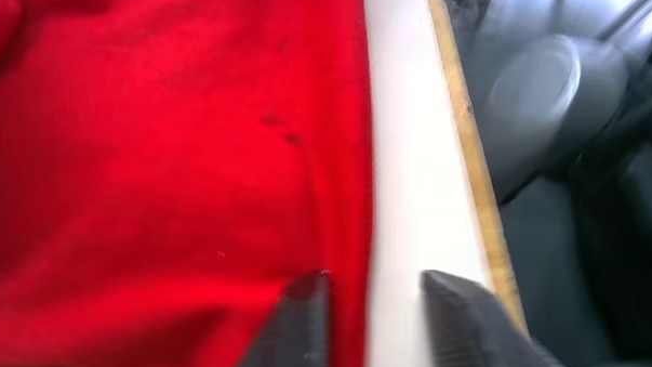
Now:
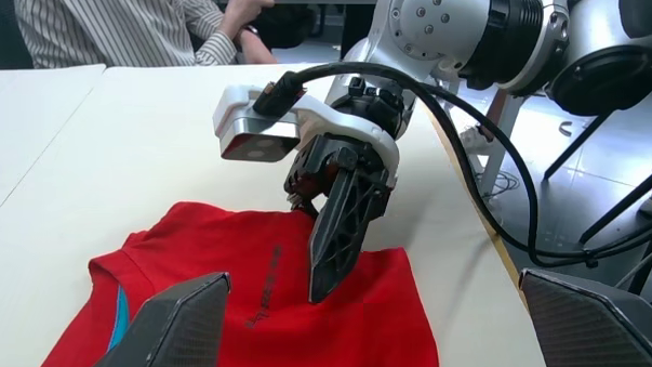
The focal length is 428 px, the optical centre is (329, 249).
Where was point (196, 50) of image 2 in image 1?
out of view
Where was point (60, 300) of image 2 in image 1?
out of view
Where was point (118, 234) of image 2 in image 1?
out of view
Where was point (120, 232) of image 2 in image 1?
out of view
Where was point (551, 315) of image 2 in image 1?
on the gripper
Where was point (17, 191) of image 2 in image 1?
out of view
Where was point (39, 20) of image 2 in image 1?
out of view
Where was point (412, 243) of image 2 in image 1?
out of view
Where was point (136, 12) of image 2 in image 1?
out of view
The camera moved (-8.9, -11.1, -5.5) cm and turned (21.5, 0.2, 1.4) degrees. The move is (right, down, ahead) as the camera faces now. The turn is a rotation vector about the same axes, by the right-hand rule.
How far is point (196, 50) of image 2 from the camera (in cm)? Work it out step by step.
In image 1: out of view, so can't triangulate
Estimated depth ≈ 97.0 cm
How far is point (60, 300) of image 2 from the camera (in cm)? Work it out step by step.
In image 1: out of view, so can't triangulate
Estimated depth ≈ 27.8 cm
